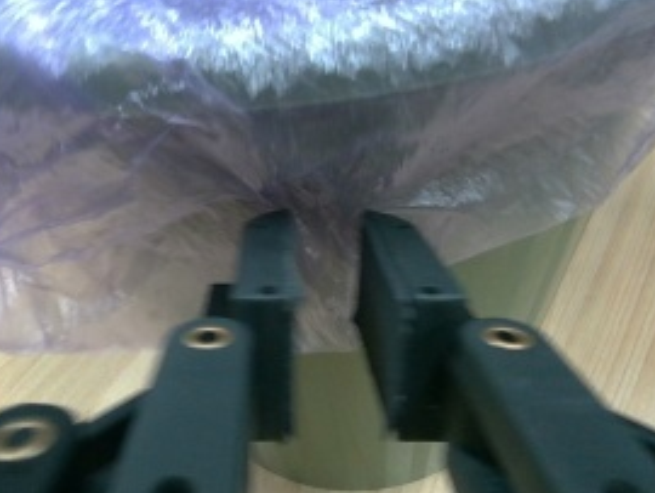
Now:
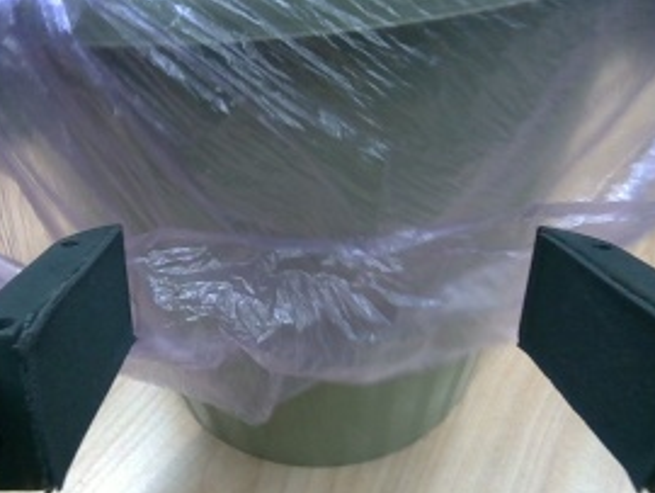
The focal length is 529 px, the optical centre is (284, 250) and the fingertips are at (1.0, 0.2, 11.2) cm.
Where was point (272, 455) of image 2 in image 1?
[308, 480]
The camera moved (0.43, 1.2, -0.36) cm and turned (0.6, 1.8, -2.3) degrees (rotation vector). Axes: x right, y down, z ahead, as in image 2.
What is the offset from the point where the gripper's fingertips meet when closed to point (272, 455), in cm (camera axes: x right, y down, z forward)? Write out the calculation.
Match in image 1: (308, 480)
Lens distortion: small
With the camera's turn undone = (308, 480) rotated by (-0.6, -1.8, 2.3) degrees = (282, 487)
Shift in y = 487 - 455 = 32 px
Pixels from centre = 487 - 250 = 237 px
Depth = (focal length * move down - pixels from centre * move ahead) / shift = (529 * 1.2 - 237 * (-0.36)) / 32 = (634.8 - (-85.32)) / 32 = 720.12 / 32 = 22.5 cm
Right of the camera = (x - centre x) * depth / focal length = (272 - 284) * 22.5 / 529 = -0.5 cm
Down from the camera = (y - centre y) * depth / focal length = (455 - 250) * 22.5 / 529 = 8.7 cm
Offset = (right, down, depth) - fingertips = (-0.5, 8.7, 22.5) - (1.0, 0.2, 11.2) = (-1.5, 8.5, 11.3) cm
Between the fingers? no
